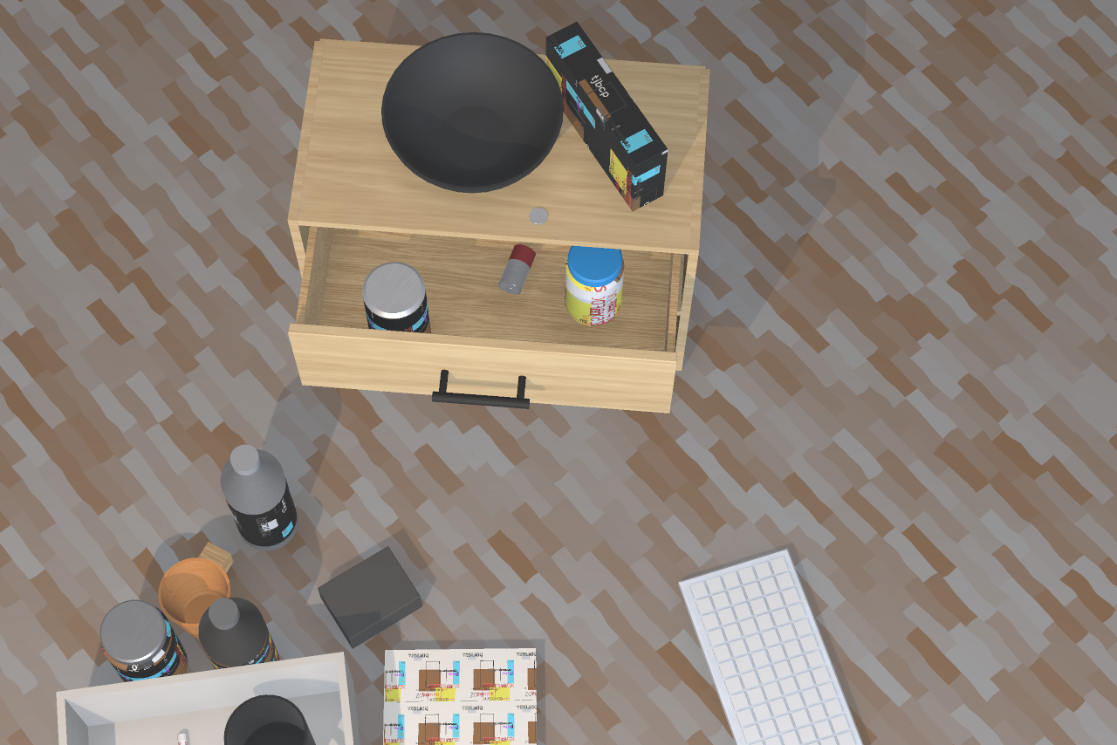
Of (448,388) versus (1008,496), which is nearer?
(448,388)

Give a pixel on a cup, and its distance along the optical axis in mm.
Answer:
(192,591), 2293 mm

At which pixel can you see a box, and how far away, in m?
(370, 597), 2.272 m

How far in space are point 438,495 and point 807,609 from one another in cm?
43.7

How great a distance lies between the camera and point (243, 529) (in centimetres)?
228.1

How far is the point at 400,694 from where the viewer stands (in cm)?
224.7

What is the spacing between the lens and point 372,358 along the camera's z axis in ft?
7.091

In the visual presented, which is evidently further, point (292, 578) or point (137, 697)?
point (292, 578)

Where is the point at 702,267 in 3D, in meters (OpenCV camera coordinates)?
(0.174, -0.127, 2.481)

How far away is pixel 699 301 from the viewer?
2463 mm

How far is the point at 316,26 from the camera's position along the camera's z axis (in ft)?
8.587

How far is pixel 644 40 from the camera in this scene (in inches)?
102.79

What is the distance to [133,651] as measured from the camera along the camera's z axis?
2.145 metres

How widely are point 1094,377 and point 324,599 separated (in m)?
0.934

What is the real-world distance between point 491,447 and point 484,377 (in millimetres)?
220

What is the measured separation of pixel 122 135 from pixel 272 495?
59.4 cm

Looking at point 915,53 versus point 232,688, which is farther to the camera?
point 915,53

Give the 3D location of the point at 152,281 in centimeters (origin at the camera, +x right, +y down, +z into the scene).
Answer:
(-48.7, -10.9, 247.1)

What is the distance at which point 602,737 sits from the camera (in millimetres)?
2249
